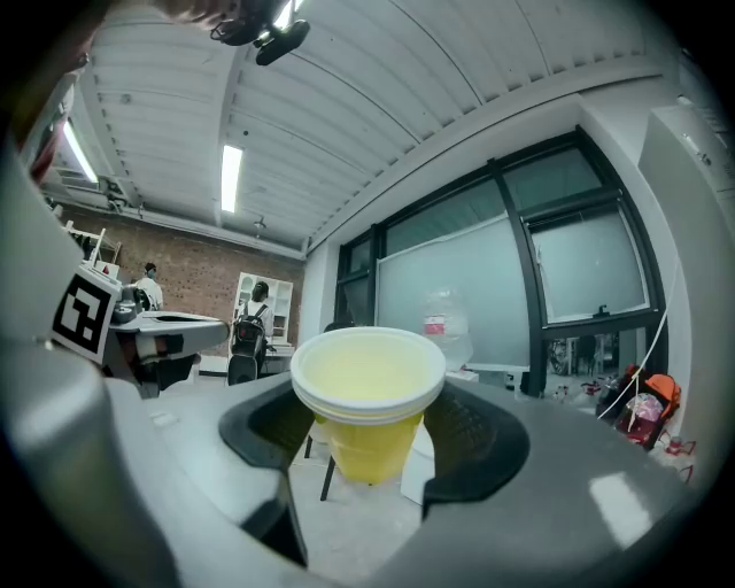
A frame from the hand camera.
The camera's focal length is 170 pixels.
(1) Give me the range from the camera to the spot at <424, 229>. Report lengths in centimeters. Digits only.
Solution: 191.7
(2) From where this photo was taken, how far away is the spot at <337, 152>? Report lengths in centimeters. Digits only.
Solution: 155.4
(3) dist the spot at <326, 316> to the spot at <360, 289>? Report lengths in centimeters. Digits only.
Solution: 71.7
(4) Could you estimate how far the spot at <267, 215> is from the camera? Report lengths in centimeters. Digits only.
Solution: 258.0
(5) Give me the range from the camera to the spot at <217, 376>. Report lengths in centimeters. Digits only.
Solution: 230.7
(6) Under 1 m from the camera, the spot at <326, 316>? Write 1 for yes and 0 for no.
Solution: 0
